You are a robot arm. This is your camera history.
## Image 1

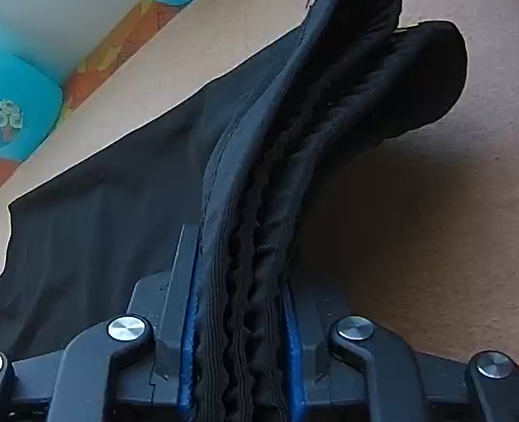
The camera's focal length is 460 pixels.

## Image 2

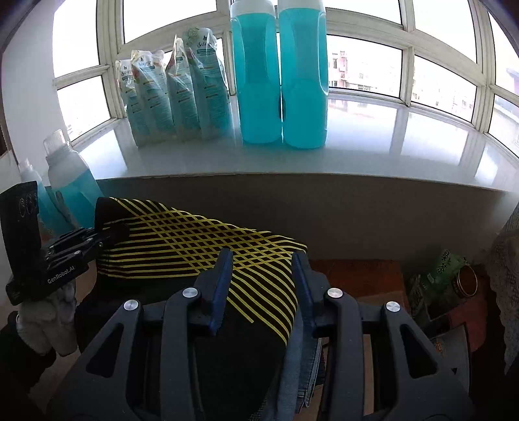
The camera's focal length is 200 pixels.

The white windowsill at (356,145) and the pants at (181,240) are 29.2 centimeters apart.
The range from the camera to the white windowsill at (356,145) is 29.1 centimeters.
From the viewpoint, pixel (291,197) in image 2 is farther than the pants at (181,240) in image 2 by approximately 5.5 centimeters.
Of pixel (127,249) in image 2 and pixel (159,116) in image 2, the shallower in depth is pixel (127,249) in image 2.
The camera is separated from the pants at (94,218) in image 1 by 33.3 centimeters.
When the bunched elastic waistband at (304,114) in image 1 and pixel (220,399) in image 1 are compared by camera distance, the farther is the bunched elastic waistband at (304,114) in image 1.
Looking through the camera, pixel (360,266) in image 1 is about 18.3 centimeters away.
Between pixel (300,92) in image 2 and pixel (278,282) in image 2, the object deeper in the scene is pixel (300,92) in image 2.
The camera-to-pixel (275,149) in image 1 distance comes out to 10.3 centimeters.
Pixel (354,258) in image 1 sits 18.6 centimeters from the camera.
